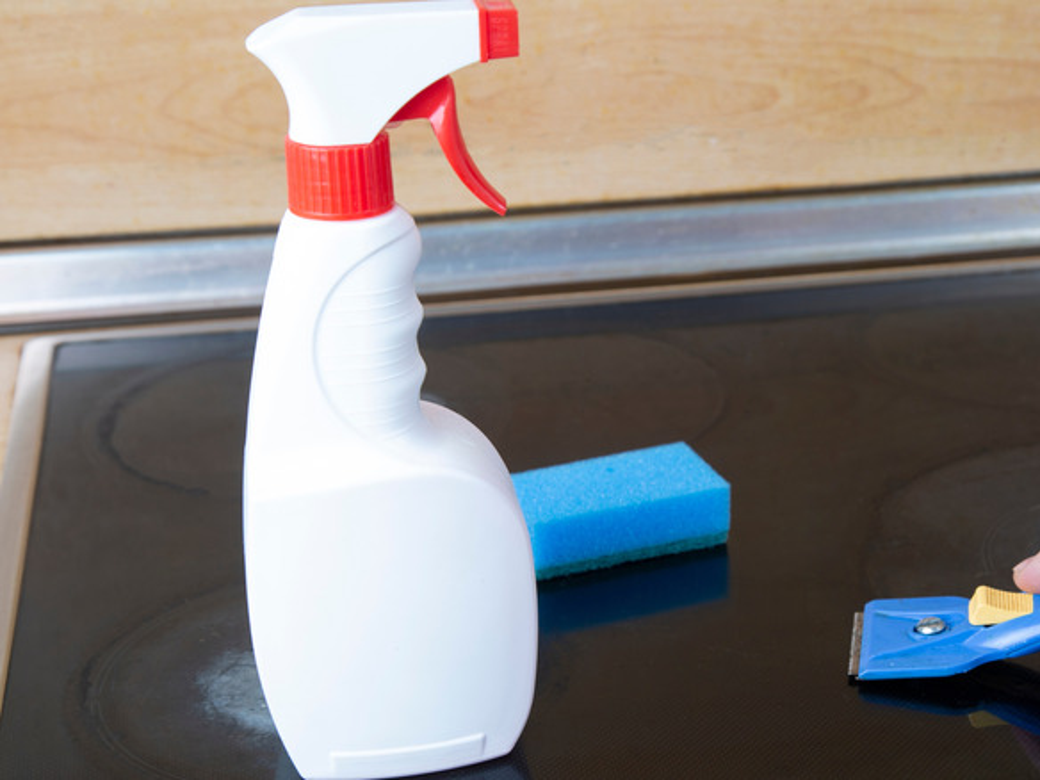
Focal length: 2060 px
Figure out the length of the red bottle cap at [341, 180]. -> 3.1 cm
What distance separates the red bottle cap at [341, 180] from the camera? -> 62.1 cm
